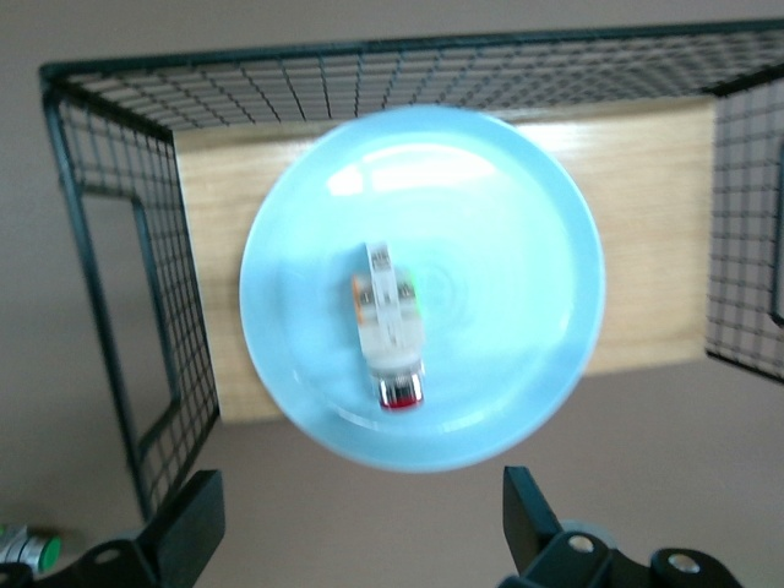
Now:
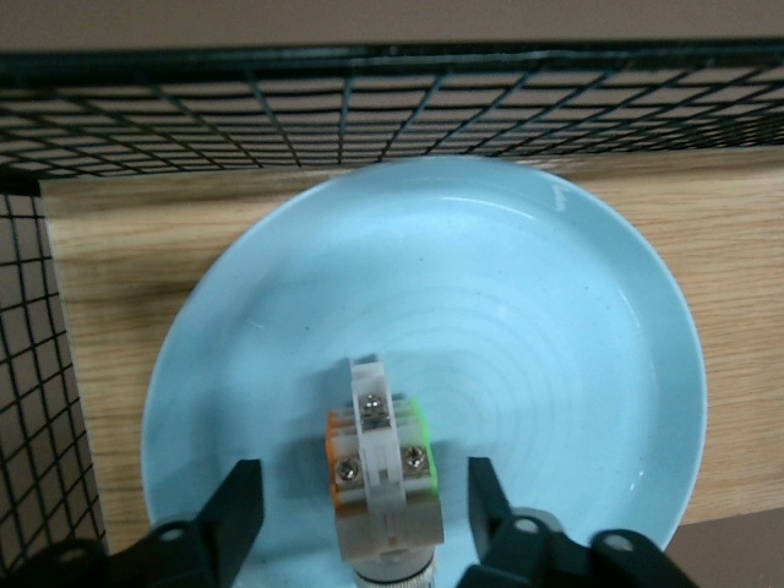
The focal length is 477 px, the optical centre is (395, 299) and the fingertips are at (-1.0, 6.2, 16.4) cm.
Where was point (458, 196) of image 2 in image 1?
[432, 134]
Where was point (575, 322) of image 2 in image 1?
[516, 218]
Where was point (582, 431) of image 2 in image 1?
[524, 292]
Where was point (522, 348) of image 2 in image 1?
[480, 235]
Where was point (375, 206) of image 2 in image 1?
[378, 141]
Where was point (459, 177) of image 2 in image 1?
[432, 121]
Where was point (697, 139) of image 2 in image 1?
[611, 93]
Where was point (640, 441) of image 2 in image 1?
[564, 299]
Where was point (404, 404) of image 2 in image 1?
[401, 270]
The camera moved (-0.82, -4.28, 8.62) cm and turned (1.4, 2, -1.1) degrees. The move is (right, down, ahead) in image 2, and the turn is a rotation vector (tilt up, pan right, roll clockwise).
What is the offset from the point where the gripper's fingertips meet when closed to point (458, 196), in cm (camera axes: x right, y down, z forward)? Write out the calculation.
Match in image 1: (432, 134)
Lens distortion: small
With the camera's turn undone = (432, 134) rotated by (-1.4, -2, 1.1) degrees = (418, 148)
Disparity in y = 148 - 196 = -48 px
Pixels from centre = 148 - 299 = -151 px
Depth = (focal length · move down - pixels from centre · move ahead) / disparity = (477 · (-4.28) - (-151) · 8.62) / (-48) = (-2041.56 - (-1301.62)) / (-48) = -739.94 / (-48) = 15.4 cm
Right of the camera = (x - centre x) · depth / focal length = (458 - 395) · 15.4 / 477 = 2.0 cm
Down from the camera = (y - centre y) · depth / focal length = (196 - 299) · 15.4 / 477 = -3.3 cm
From the fingertips = (right, down, depth) - fingertips = (2.0, -3.3, 15.4) - (-1.0, 6.2, 16.4) = (3.0, -9.5, -1.0) cm
Is that point where the fingertips would close? no
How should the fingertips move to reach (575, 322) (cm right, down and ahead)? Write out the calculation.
Match in image 1: (516, 218)
Lens distortion: small
With the camera's turn undone = (516, 218) rotated by (-1.4, -2, 1.1) degrees = (499, 233)
Disparity in y = 233 - 322 = -89 px
Pixels from centre = 233 - 299 = -66 px
Depth = (focal length · move down - pixels from centre · move ahead) / disparity = (477 · (-4.28) - (-66) · 8.62) / (-89) = (-2041.56 - (-568.92)) / (-89) = -1472.64 / (-89) = 16.5 cm
Right of the camera = (x - centre x) · depth / focal length = (575 - 395) · 16.5 / 477 = 6.2 cm
Down from the camera = (y - centre y) · depth / focal length = (322 - 299) · 16.5 / 477 = 0.8 cm
From the fingertips = (right, down, depth) - fingertips = (6.2, 0.8, 16.5) - (-1.0, 6.2, 16.4) = (7.2, -5.4, 0.1) cm
Is that point where the fingertips would close? no
